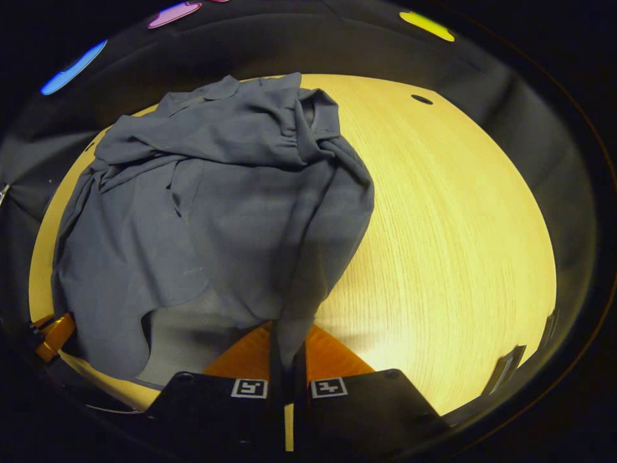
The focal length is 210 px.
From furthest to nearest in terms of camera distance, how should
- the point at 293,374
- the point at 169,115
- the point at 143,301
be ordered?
the point at 169,115 → the point at 143,301 → the point at 293,374

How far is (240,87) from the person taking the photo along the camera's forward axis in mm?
327

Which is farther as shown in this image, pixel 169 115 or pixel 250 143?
pixel 169 115

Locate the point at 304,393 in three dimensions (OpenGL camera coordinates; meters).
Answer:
(0.001, -0.074, -0.059)

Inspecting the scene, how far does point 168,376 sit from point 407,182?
12.56 inches

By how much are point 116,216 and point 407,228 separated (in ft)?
1.09

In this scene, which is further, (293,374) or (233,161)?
(233,161)

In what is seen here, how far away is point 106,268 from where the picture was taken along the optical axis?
0.14 metres

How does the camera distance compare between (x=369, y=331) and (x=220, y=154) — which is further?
(x=220, y=154)

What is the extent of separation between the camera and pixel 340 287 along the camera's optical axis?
154mm

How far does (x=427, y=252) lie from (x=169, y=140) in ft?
1.06

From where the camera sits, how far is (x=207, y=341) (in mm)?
122

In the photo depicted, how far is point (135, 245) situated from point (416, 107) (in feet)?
1.74

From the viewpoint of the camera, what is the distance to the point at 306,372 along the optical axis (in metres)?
0.07

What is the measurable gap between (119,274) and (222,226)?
5.16 inches

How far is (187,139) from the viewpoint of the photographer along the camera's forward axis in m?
0.19

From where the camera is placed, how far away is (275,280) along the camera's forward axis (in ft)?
0.49

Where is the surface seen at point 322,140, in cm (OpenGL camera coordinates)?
(1.8, 11.0, -20.3)

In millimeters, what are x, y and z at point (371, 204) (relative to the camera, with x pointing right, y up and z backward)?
(56, 27, -177)

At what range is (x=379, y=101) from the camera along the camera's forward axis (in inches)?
12.05

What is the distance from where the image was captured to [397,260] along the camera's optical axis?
6.50 inches

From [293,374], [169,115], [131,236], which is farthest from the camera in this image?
[169,115]

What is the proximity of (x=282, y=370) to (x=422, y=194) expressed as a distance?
0.22 m
